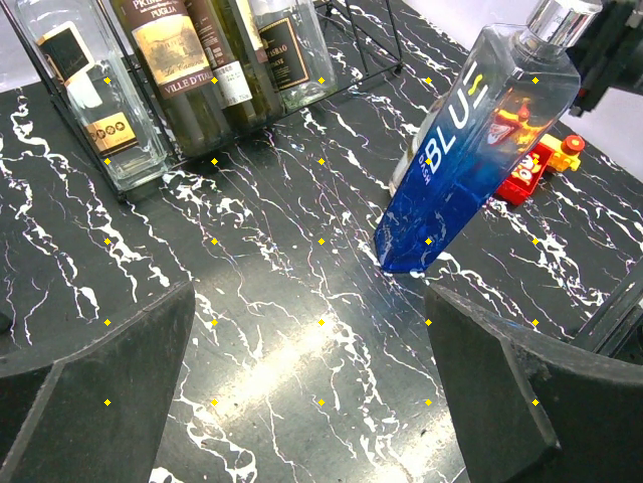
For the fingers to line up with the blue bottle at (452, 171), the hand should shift 4.5 in to the right.
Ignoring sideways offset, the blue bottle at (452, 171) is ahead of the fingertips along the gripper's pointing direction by 6.7 in.
